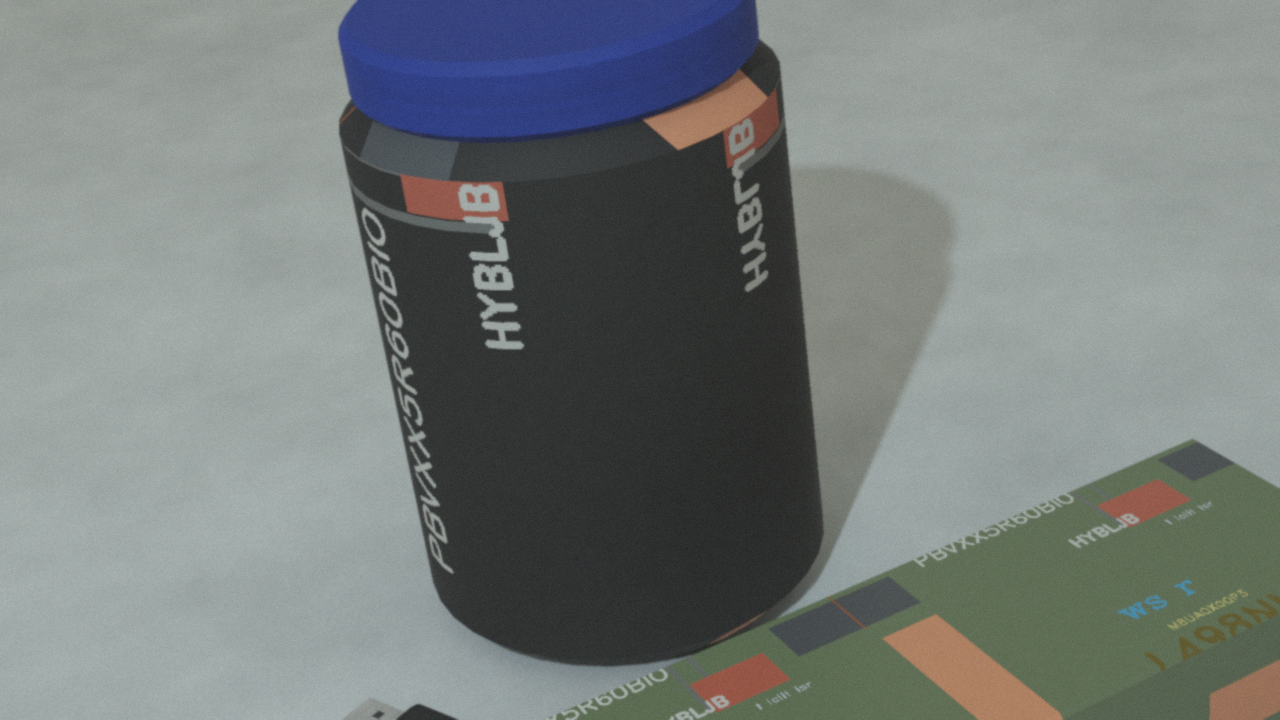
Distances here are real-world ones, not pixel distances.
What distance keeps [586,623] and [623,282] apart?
0.242 ft

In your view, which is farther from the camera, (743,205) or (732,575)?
(732,575)

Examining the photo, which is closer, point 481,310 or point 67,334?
point 481,310

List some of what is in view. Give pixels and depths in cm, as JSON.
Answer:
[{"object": "jar", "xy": [588, 313], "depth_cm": 35.2}]

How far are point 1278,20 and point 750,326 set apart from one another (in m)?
0.367

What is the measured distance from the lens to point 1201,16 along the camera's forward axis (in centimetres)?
67.5

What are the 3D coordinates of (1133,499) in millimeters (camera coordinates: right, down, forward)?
(90, 25, 361)

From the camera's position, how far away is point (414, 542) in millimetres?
446

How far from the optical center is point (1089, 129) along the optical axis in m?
0.603

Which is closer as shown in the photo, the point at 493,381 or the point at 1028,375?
the point at 493,381

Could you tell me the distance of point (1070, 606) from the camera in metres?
0.336

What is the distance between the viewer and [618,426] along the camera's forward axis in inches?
14.32

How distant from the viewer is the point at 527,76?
1.099 feet

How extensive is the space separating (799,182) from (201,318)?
18.0 centimetres

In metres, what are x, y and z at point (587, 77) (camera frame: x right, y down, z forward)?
(-0.009, -0.048, 0.336)

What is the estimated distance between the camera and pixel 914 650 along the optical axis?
0.330 m

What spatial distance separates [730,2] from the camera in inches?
13.84

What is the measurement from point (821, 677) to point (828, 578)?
88 mm
